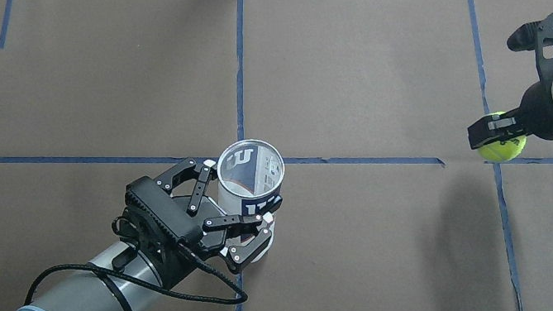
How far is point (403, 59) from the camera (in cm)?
97.1
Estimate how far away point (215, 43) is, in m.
0.976
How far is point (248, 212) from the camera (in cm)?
65.9
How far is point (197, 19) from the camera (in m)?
0.991
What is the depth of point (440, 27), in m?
0.989
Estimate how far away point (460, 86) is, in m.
0.945
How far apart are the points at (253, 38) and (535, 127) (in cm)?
49.1
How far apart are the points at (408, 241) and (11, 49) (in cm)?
71.9
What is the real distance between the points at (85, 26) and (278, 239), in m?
0.502
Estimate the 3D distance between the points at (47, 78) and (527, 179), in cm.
77.9
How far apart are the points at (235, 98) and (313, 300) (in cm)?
35.1
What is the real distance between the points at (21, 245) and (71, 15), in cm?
41.6
